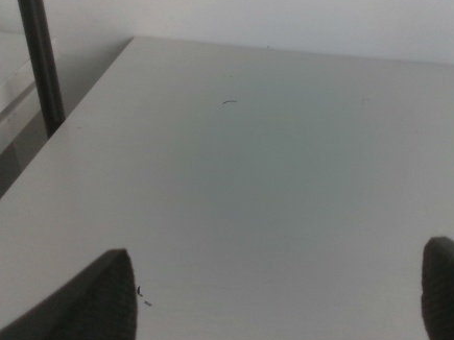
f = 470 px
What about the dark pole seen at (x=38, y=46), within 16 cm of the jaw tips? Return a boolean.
false
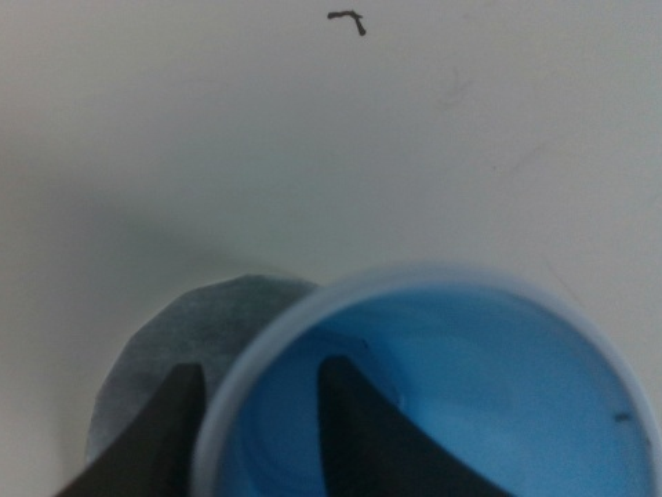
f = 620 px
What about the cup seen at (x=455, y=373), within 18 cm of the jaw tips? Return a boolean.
true
